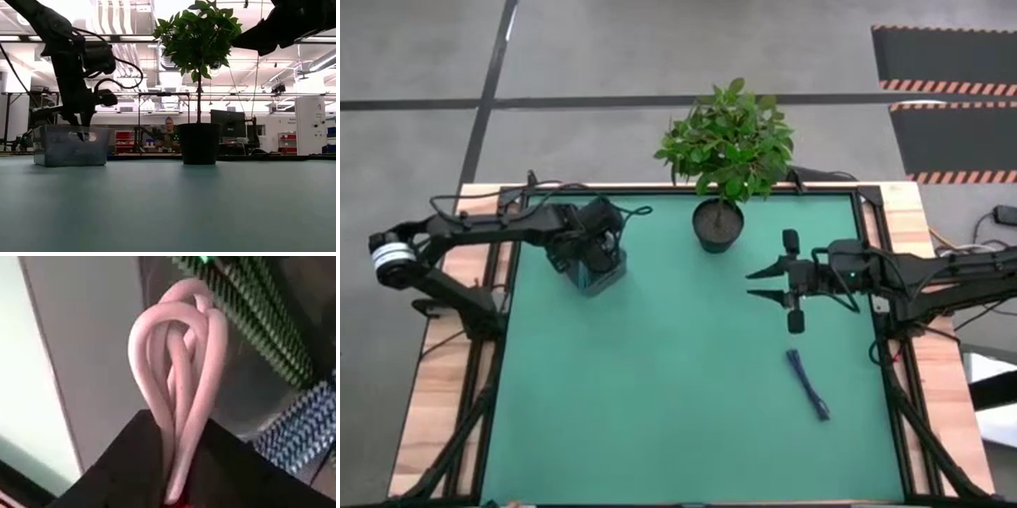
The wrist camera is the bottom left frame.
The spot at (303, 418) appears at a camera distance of 130 millimetres.
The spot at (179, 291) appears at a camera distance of 100 millimetres.
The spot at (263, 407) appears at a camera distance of 172 millimetres.
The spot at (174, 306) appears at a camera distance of 90 millimetres.
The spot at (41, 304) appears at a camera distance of 169 millimetres.
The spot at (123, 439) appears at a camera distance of 87 millimetres.
